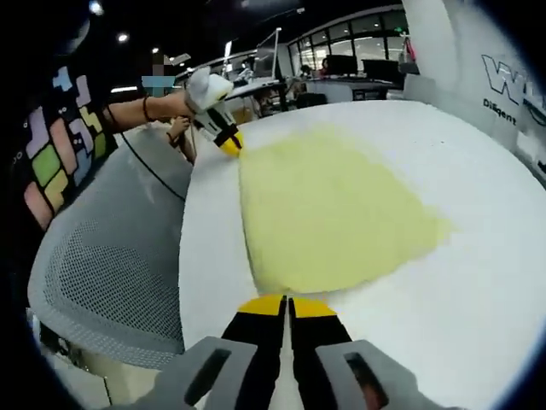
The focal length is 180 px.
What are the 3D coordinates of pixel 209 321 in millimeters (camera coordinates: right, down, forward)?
(-68, 99, 135)

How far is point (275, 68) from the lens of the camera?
54.9cm

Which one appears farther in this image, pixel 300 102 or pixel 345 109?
pixel 300 102

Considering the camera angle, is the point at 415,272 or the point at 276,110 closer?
the point at 415,272

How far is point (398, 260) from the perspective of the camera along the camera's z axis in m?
0.142

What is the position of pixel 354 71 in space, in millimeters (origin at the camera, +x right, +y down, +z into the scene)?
(1160, -2338, 2092)

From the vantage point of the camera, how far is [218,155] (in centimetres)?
40.4

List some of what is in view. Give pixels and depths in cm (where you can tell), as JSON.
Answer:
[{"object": "mesh chair", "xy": [102, 283]}, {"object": "garment", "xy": [324, 205], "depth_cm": 20.7}, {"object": "tabletop", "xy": [478, 283]}]

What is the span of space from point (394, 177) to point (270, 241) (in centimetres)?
20.2

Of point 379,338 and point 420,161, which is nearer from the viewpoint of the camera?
point 379,338

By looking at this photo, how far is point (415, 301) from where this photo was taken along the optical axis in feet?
0.369

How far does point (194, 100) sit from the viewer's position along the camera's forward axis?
24.6cm

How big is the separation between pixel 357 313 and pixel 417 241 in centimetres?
9.9

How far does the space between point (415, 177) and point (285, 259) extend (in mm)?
234

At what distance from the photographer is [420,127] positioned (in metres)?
0.371

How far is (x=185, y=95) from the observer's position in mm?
249

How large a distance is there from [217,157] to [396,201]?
381mm

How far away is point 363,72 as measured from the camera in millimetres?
2421
